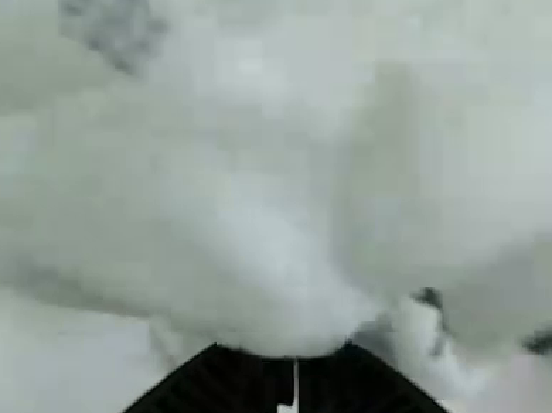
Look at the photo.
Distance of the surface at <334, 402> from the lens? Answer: 4.9 in
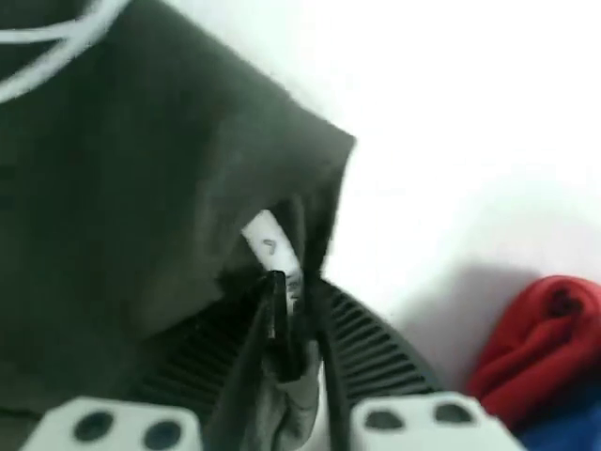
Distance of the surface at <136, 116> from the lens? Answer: 4.8 in
